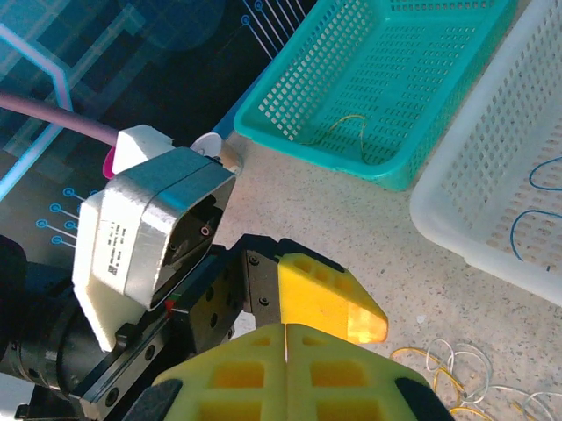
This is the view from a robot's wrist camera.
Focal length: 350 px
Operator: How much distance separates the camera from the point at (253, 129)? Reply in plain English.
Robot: The point at (253, 129) has a depth from the camera of 17.5 inches.
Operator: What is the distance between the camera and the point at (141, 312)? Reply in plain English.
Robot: In this image, the depth of the point at (141, 312) is roughly 5.7 inches.
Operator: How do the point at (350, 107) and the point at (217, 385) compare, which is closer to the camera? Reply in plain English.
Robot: Of the point at (217, 385) and the point at (350, 107), the one nearer the lens is the point at (217, 385).
